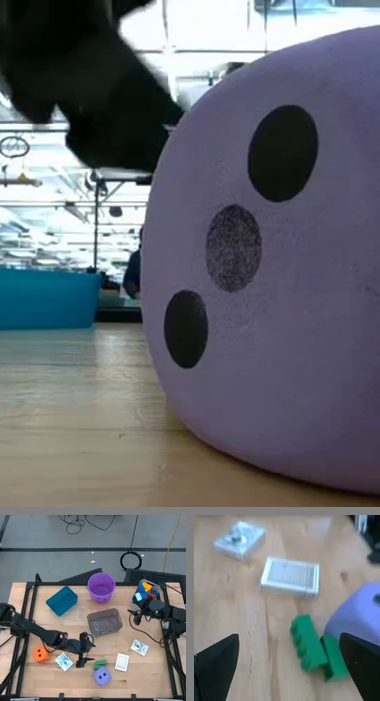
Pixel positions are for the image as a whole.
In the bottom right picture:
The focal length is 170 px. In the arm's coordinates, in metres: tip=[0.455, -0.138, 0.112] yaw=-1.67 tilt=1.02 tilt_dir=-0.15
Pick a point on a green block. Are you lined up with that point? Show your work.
Green block: pixel (313, 650)
Spot straight below the gripper: (274, 684)
Offset right in the image ≈ 0.041 m
Offset up in the image ≈ 0.028 m
Image right, in the arm's axes = (cos(yaw), sin(yaw)) = (cos(-1.67), sin(-1.67)) = (-0.099, -0.995)
Image up, in the arm's axes = (-sin(yaw), cos(yaw)) = (0.995, -0.099)
Move = offset right × image right + offset up × image up = 0.041 × (-0.099, -0.995) + 0.028 × (0.995, -0.099) = (0.024, -0.044) m
Target = tip + move = (0.455, -0.138) + (0.024, -0.044) = (0.479, -0.182) m
Length of the move = √(0.024² + (-0.044)²) = 0.050 m
Lined up (within 0.02 m)? 0.050 ≥ 0.02, so no
